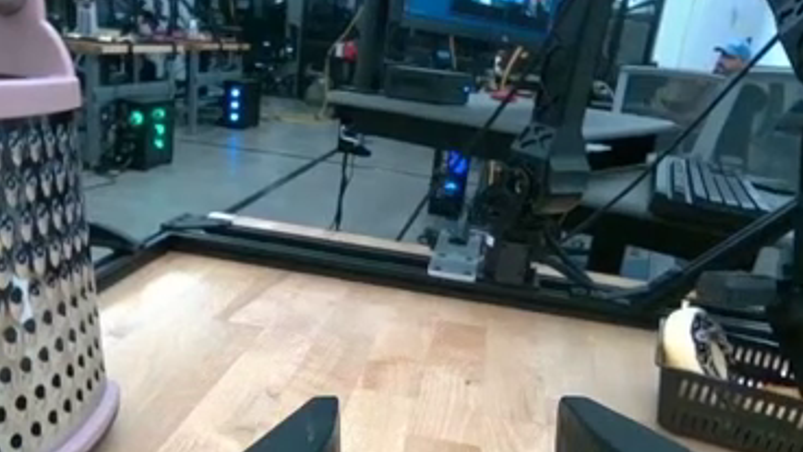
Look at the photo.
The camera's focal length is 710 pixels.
The basket at pixel (x=790, y=431) closer than 70 centimetres to the fingertips? Answer in JSON.
=> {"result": true}
